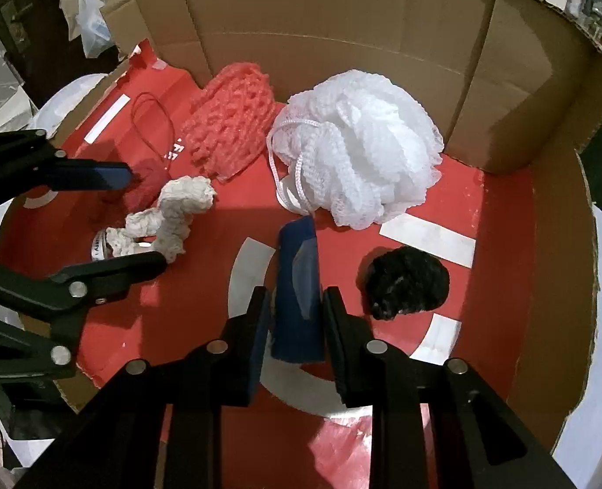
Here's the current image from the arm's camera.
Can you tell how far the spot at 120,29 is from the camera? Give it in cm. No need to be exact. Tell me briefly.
From where the picture was taken, the spot at 120,29 is about 14 cm away.
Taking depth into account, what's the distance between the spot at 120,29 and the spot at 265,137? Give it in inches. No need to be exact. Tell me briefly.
The distance from the spot at 120,29 to the spot at 265,137 is 7 in.
